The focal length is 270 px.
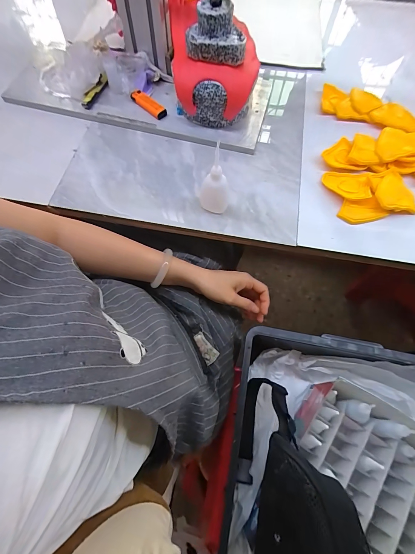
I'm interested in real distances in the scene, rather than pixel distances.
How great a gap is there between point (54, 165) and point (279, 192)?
39.9 cm

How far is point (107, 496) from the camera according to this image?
26.0 centimetres

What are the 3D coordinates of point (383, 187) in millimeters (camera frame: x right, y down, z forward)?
(282, -143, 444)

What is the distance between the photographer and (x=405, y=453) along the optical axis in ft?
1.369

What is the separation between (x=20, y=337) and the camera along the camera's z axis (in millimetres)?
188

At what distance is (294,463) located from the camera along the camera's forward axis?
0.307 m

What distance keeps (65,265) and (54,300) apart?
6.2cm

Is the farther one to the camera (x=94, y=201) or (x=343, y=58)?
(x=343, y=58)

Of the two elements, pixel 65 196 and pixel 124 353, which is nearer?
pixel 124 353

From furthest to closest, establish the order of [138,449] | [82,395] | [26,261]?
[138,449]
[26,261]
[82,395]

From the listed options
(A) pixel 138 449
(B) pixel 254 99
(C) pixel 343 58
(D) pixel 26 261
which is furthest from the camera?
(C) pixel 343 58

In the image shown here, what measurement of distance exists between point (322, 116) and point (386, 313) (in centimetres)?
87.3

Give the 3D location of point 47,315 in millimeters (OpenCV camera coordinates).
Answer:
(-127, 30, 216)

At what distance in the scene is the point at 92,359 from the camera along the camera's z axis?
0.714 feet

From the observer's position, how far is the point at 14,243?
235 mm

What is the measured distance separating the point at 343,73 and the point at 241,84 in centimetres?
92.1

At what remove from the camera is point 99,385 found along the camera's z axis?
21.4 centimetres

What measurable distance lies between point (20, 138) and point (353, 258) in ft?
2.053

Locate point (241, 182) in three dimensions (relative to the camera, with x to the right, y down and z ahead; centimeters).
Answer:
(6.0, -16.5, 48.2)

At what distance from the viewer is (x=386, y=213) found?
17.33 inches

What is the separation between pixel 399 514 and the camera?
1.265 feet

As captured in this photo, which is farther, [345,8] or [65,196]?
[345,8]

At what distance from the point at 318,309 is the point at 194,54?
1014 mm
